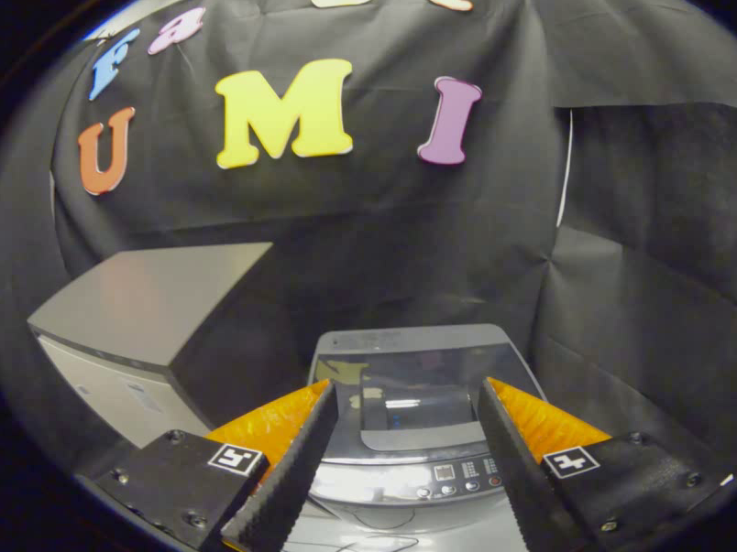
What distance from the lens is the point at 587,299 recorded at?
2.090 feet

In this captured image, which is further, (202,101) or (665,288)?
(202,101)

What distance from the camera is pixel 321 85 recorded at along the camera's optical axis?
0.576 meters

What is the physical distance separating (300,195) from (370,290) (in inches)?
15.27

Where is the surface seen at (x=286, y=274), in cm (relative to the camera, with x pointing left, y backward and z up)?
(24.4, -85.2, 0.5)

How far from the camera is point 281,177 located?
701 mm

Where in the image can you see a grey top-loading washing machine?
[408,413]

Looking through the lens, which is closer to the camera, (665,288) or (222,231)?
(665,288)

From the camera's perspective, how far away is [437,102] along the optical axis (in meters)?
0.615

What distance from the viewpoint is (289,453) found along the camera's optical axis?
84 millimetres

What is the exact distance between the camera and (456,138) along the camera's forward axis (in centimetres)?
67.0

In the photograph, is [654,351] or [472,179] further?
[472,179]

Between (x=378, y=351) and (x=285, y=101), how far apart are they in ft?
2.266

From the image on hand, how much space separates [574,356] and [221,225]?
1101 millimetres

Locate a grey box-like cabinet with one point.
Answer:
(142,313)

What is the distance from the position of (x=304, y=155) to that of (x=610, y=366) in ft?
3.346

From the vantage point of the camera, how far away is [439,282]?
90.4cm

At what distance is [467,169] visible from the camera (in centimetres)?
72.6

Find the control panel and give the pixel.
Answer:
(453, 478)

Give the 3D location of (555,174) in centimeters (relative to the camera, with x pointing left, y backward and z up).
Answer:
(-52.1, -67.2, 33.9)
